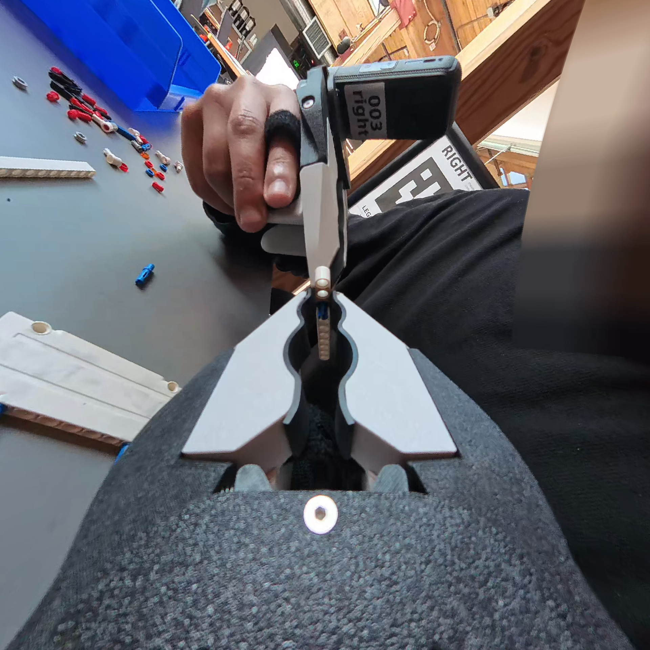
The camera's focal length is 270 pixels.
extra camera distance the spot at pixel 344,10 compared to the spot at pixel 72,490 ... 4533 mm
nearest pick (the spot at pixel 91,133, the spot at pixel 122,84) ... the spot at pixel 91,133
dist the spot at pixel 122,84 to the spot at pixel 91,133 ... 134 mm
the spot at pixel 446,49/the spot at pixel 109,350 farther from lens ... the spot at pixel 446,49
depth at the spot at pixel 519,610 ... 40 mm
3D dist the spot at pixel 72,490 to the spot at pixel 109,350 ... 69 mm
